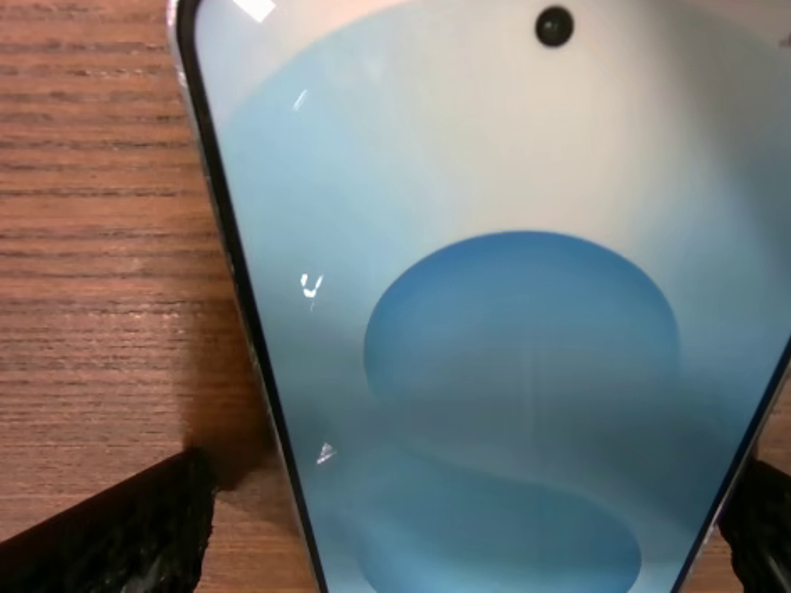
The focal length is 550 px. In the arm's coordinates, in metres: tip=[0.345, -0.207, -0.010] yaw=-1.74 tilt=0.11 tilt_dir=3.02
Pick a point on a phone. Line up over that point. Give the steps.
Phone: at (544, 175)
Going straight down, the gripper lands at: (471, 485)
Offset right in the image ≈ 0.008 m
Offset up in the image ≈ 0.060 m
Image right, in the arm's axes = (cos(yaw), sin(yaw)) = (cos(-1.74), sin(-1.74)) = (-0.168, -0.986)
Image up, in the arm's axes = (-sin(yaw), cos(yaw)) = (0.986, -0.168)
Move = offset right * image right + offset up * image up = 0.008 * (-0.168, -0.986) + 0.060 * (0.986, -0.168) = (0.058, -0.018) m
Target = tip + move = (0.345, -0.207) + (0.058, -0.018) = (0.403, -0.225) m
Length of the move = sqrt(0.058^2 + (-0.018)^2) = 0.061 m
Already lined up (within 0.02 m)? 0.061 >= 0.02, so no
